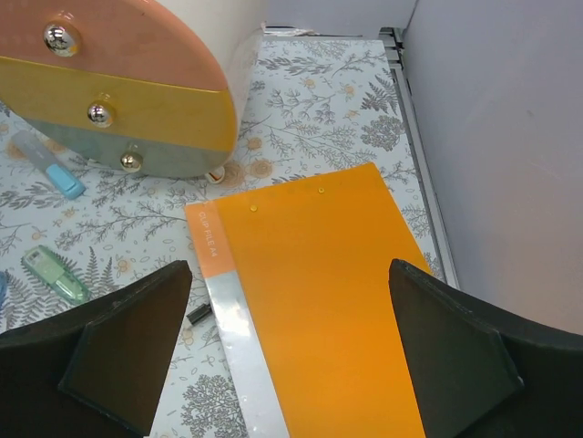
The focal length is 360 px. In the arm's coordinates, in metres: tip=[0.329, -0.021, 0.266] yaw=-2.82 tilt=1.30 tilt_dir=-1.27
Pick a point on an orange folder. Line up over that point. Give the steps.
Orange folder: pixel (311, 244)
Spot straight below the gripper: (276, 338)
Offset right in the picture ~ 0.037 m
Offset up in the picture ~ 0.104 m
Picture right, in the arm's axes = (cos(yaw), sin(yaw)) = (cos(-2.82), sin(-2.82)) = (-0.949, -0.316)
Picture up, in the arm's axes = (-sin(yaw), cos(yaw)) = (0.316, -0.949)
Move = offset right * picture right + offset up * picture up = 0.037 * (-0.949, -0.316) + 0.104 * (0.316, -0.949) = (-0.002, -0.110) m
Goal = tip + move = (0.329, -0.021) + (-0.002, -0.110) = (0.327, -0.131) m
Length of the move = sqrt((-0.002)**2 + (-0.110)**2) = 0.110 m
Lined up to begin with (within 0.02 m)? 0.110 >= 0.02, so no
